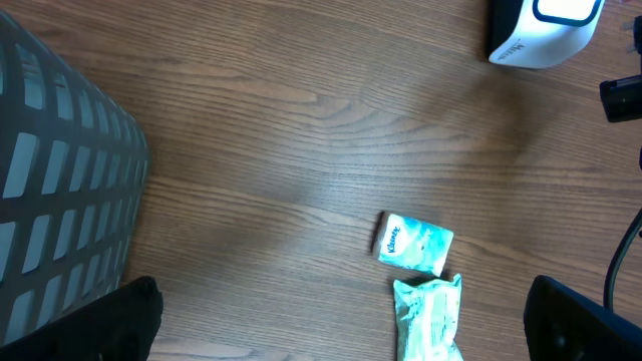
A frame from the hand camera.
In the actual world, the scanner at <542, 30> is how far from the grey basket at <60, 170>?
Best guess: 41.8 centimeters.

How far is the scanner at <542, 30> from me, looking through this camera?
Looks like 32.9 centimeters.

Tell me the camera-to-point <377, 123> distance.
About 36.8 centimeters from the camera.

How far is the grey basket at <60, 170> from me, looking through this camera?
It's 15.4 centimeters away.

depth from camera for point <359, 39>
36.5 centimeters, roughly.

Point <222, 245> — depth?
Maybe 34.4 centimeters.

